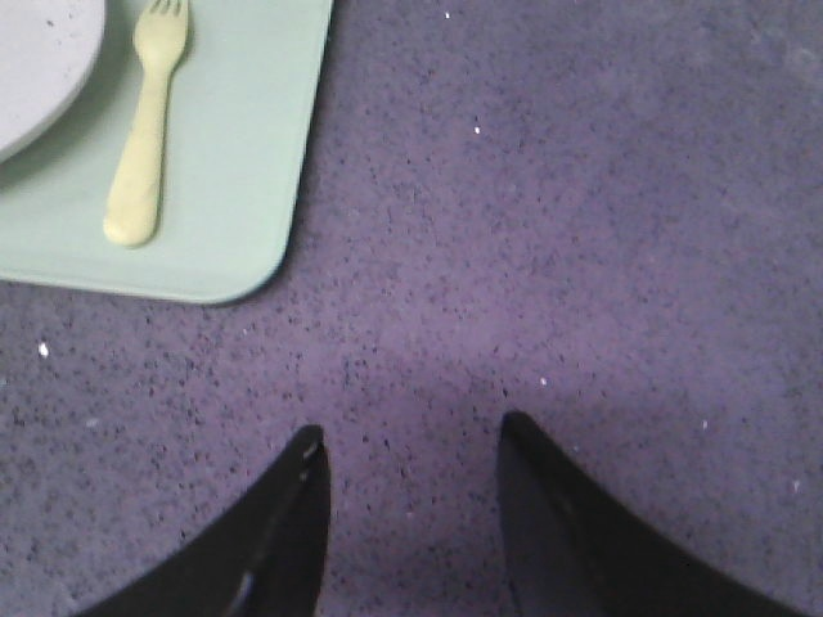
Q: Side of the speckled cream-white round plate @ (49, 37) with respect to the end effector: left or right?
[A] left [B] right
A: [A] left
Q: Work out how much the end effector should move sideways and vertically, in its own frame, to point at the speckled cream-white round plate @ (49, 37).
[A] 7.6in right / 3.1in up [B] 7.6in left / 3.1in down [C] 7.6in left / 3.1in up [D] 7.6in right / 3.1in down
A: [C] 7.6in left / 3.1in up
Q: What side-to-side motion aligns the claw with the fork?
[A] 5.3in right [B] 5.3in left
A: [B] 5.3in left
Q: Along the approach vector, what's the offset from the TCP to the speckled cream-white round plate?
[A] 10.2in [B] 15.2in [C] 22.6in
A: [A] 10.2in
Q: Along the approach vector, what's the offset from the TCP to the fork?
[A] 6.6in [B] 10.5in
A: [B] 10.5in
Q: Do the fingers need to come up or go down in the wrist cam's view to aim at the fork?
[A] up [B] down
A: [A] up
